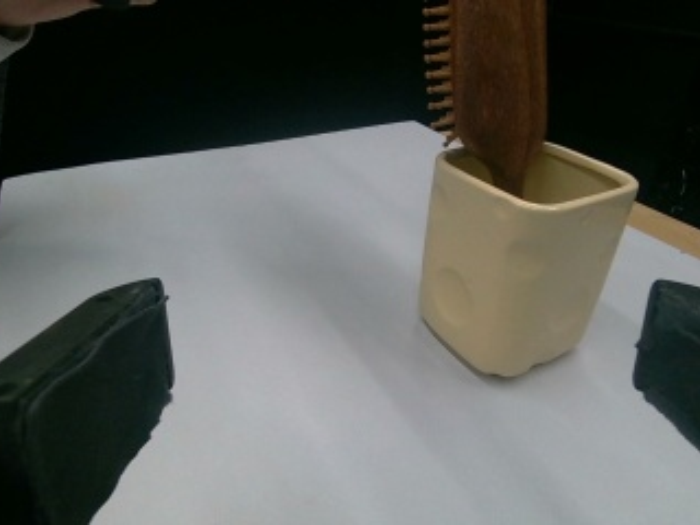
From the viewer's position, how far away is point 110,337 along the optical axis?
0.071 m

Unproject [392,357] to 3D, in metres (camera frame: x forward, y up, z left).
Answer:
(0.278, -0.056, -0.025)

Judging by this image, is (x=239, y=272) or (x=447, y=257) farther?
(x=239, y=272)

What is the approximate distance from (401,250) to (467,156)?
0.435 feet

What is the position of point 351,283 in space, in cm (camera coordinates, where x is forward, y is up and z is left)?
(34.2, -1.5, -0.1)

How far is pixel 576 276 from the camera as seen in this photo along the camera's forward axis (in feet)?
0.765

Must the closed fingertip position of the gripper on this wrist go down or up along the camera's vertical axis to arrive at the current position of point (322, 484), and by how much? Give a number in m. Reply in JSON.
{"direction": "down", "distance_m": 0.090}

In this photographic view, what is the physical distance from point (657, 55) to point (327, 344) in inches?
60.46

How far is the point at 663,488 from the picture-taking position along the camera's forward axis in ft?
0.680

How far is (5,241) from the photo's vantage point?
0.379 metres

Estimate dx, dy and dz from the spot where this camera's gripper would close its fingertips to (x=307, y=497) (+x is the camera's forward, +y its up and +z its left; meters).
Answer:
(0.093, -0.093, 0.030)

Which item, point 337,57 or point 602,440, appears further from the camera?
point 337,57

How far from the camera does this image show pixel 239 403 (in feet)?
0.818

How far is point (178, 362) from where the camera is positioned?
0.275 metres

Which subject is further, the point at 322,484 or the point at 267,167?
the point at 267,167

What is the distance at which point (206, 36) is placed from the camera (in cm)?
86.9

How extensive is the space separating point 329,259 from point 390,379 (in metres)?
0.130

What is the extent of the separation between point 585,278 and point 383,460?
0.135m

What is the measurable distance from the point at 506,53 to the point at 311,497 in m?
0.219

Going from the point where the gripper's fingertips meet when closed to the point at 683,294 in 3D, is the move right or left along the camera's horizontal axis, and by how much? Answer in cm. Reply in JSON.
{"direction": "right", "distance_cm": 4.1}

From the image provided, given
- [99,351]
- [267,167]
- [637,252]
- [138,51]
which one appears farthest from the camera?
[138,51]

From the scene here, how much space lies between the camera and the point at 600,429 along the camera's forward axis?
0.235 metres

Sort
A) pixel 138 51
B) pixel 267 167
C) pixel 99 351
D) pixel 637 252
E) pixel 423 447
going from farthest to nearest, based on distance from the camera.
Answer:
pixel 138 51, pixel 267 167, pixel 637 252, pixel 423 447, pixel 99 351

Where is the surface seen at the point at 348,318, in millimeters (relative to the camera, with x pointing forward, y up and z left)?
(309, -36, 1)

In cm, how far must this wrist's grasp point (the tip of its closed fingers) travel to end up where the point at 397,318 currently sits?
20.0

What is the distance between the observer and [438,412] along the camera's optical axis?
0.800ft
